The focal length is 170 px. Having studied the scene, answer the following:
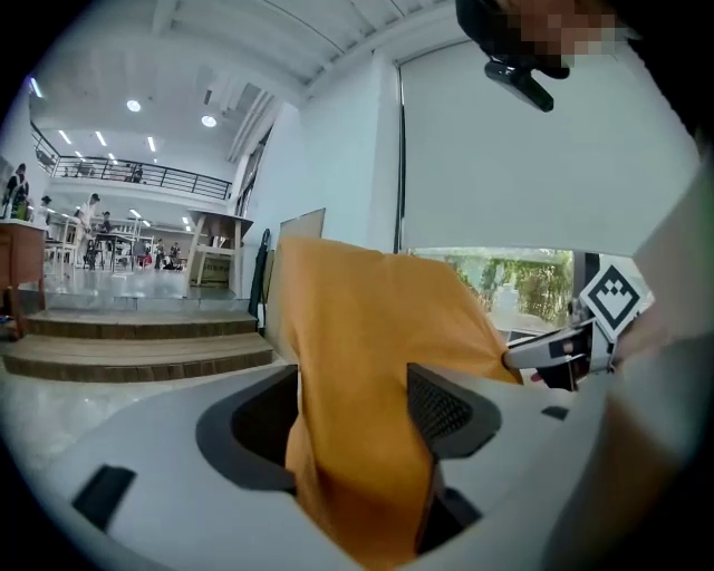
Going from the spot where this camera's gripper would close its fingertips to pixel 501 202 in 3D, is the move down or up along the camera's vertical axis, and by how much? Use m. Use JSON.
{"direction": "up", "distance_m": 0.410}

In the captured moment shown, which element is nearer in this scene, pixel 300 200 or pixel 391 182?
pixel 391 182

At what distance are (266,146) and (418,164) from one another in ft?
9.826

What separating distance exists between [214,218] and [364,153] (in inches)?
52.25

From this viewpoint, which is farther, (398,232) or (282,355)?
(282,355)

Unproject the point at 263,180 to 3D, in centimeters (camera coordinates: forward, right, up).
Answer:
(193.1, -127.6, 144.5)

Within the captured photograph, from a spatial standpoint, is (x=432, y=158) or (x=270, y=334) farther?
(x=270, y=334)

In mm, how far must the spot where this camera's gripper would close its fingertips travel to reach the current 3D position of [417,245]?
836

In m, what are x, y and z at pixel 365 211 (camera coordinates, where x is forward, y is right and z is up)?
(0.731, 0.039, 0.336)

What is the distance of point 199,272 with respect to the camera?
5.693ft

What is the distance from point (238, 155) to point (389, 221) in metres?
7.359

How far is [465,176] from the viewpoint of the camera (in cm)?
65.0

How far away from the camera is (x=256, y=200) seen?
2.044 metres

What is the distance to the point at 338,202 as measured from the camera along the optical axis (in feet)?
2.837

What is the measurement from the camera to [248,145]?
4.087 metres

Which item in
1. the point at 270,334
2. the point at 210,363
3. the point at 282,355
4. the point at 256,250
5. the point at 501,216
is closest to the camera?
the point at 501,216

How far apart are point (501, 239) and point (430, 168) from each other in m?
0.531

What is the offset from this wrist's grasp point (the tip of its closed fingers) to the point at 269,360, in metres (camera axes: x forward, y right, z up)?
(0.840, -0.562, -0.430)

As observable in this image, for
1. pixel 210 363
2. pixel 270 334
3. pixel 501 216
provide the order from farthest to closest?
1. pixel 270 334
2. pixel 210 363
3. pixel 501 216

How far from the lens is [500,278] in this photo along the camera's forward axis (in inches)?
25.91

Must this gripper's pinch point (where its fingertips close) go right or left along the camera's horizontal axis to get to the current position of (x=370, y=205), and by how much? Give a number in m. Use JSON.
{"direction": "right", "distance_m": 0.056}

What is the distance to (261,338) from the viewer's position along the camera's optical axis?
108.6cm

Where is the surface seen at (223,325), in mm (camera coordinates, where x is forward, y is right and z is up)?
(995, -939, -285)

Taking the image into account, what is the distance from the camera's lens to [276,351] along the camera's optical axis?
1.130m

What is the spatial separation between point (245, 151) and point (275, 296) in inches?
253.88

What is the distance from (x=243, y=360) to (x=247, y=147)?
6818 millimetres

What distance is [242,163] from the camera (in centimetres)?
450.0
